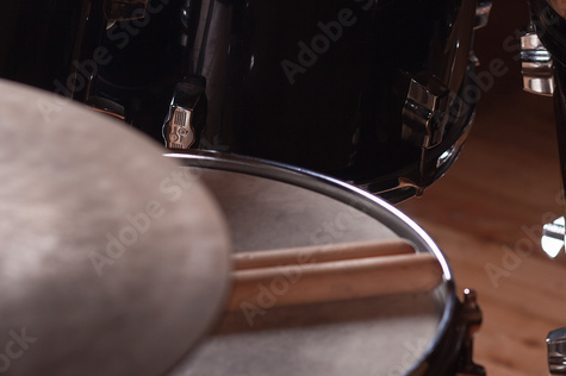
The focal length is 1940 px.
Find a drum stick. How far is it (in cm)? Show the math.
Location: (337, 280)
Edge pixels: (230, 292), (442, 270)
Size in the image = √((442 − 230)² + (292 − 270)²) = 213 px
True size ≈ 11.0 cm
Distance = focal length × true size / size in the image = 1940 × 11.0 / 213 = 100.2 cm
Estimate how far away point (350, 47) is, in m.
1.287
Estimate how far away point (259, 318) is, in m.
0.987
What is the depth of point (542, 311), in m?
1.592
